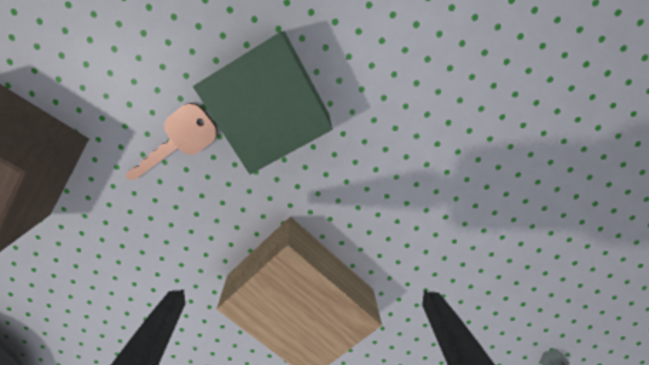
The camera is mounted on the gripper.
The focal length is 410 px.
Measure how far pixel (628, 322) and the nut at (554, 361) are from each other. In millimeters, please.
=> 48
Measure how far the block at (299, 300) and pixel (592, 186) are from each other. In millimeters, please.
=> 162
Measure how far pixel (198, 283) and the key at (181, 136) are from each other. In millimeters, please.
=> 89
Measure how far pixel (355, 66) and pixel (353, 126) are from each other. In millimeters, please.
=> 28
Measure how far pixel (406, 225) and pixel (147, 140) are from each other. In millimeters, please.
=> 143
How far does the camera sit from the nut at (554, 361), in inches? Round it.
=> 10
